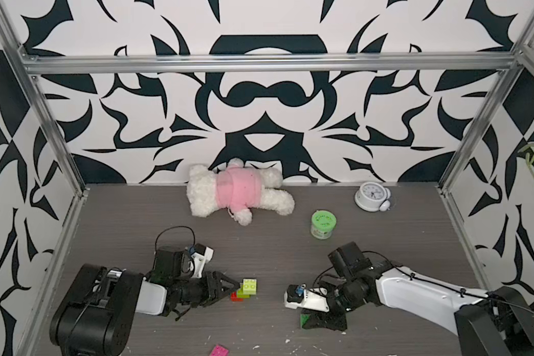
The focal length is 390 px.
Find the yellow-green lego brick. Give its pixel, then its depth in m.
(248, 287), 0.938 m
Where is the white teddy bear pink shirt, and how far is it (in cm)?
(239, 190), 109.9 cm
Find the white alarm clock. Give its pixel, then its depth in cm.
(372, 196), 116.0 cm
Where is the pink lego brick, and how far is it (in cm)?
(218, 353), 87.1 cm
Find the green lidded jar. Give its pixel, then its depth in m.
(324, 221), 1.085 m
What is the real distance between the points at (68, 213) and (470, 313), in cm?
113.3
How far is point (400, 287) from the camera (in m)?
0.625
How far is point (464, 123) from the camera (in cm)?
110.4
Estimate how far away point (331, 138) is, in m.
1.154
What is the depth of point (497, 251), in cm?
103.8
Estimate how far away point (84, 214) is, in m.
1.198
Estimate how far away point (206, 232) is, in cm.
110.1
